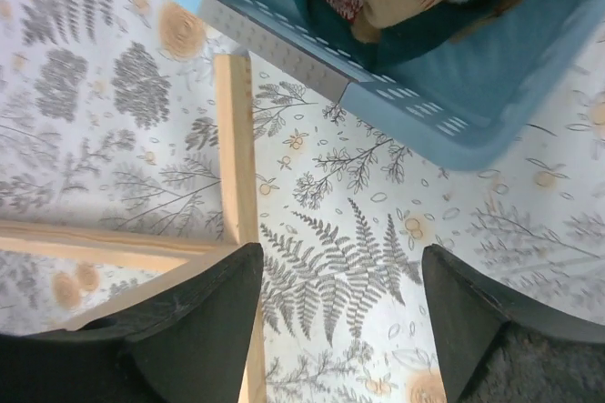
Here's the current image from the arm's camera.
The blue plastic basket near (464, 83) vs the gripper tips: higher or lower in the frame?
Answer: higher
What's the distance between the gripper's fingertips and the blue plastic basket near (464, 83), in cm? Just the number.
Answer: 12.5
